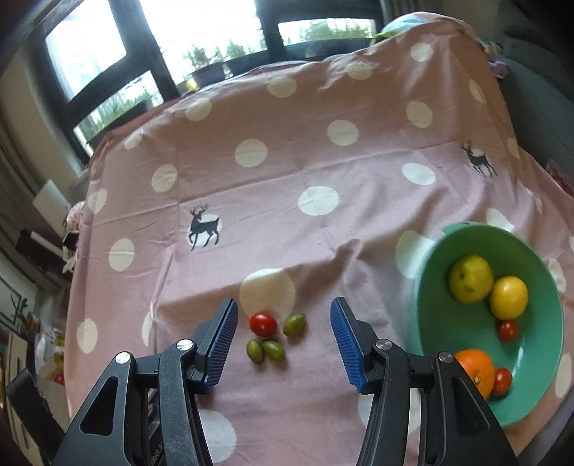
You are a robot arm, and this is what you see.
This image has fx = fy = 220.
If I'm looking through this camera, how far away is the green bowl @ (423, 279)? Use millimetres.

The depth is 158 mm.

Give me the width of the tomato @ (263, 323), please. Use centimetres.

That'd be about 3.1 cm.

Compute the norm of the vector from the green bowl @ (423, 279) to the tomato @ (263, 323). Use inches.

About 6.5 in, straight-line.

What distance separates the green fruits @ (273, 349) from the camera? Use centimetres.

Estimated at 21.2 cm.

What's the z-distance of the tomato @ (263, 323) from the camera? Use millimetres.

The tomato @ (263, 323) sits about 228 mm away.

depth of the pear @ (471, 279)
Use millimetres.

The camera is 164 mm from the pear @ (471, 279).

